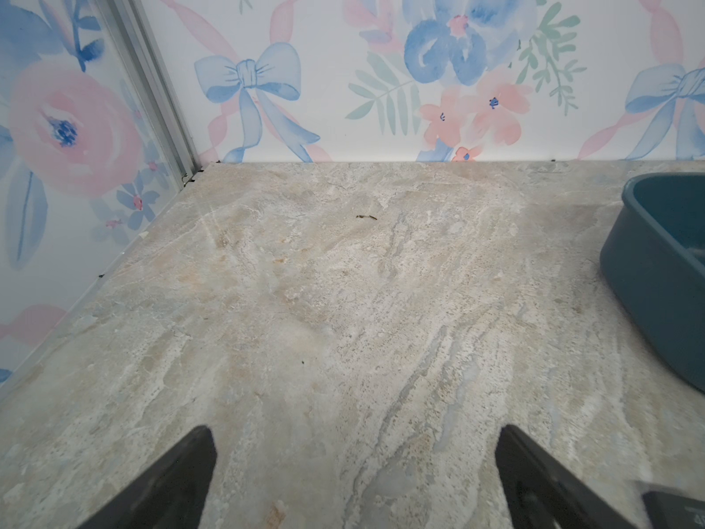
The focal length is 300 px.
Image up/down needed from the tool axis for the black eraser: Down.
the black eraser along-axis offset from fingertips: 1 centimeter.
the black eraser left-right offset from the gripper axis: 14 centimeters to the right.
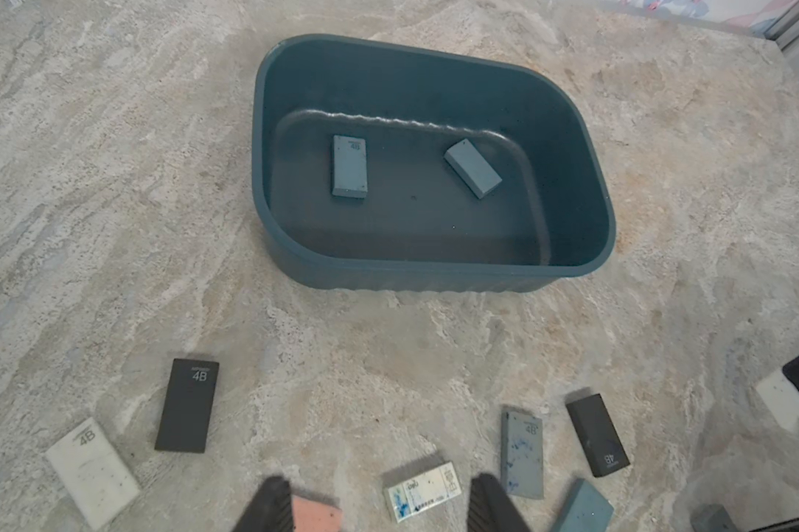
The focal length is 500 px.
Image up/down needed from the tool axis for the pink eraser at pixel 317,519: Down.
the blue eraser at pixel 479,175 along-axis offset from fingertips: 30 centimeters.
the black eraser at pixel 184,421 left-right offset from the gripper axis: 11 centimeters to the left.
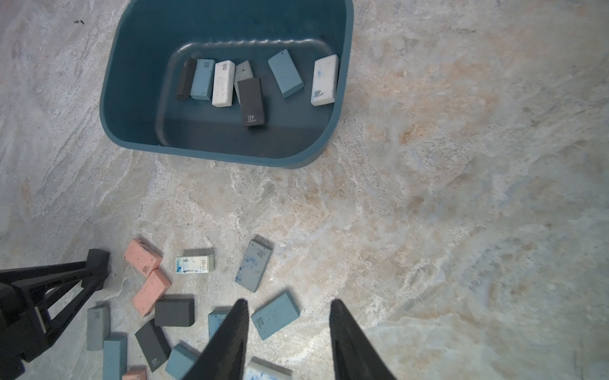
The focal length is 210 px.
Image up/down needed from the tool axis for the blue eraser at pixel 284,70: Up.
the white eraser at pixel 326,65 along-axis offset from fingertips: 19 centimeters.
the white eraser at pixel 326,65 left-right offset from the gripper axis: 3 centimeters to the right.
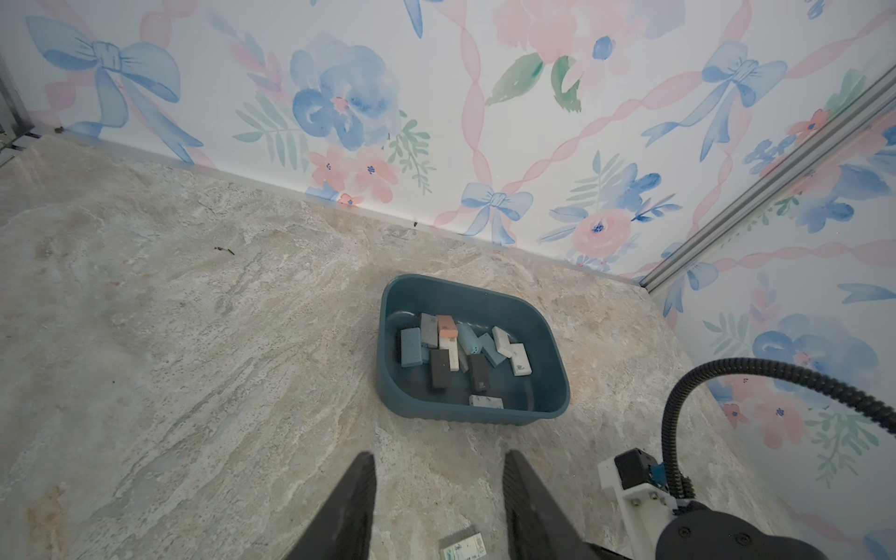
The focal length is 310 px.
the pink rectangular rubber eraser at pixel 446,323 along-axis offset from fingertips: 30 centimeters.
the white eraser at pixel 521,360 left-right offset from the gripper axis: 11 centimeters to the right.
